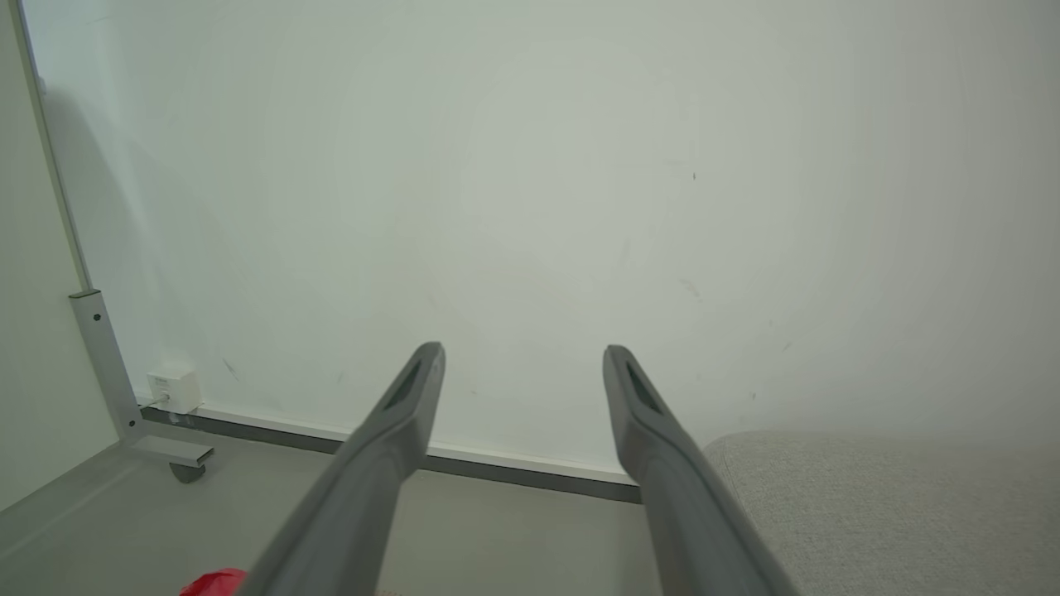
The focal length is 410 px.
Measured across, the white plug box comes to 98 millimetres.
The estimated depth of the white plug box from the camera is 848 millimetres.
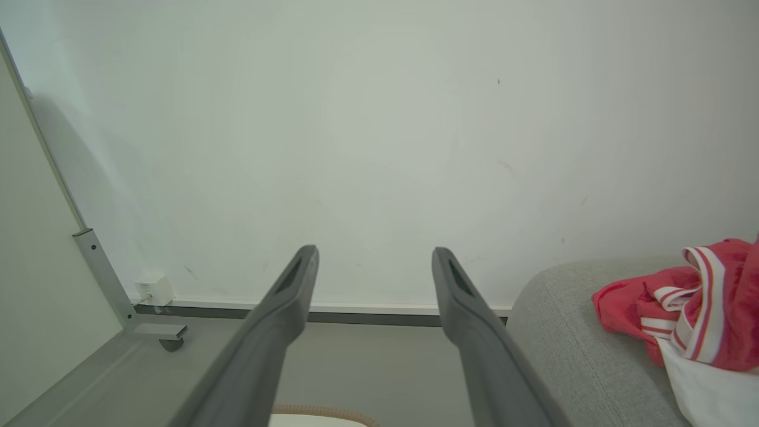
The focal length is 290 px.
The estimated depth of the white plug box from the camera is 889 millimetres.
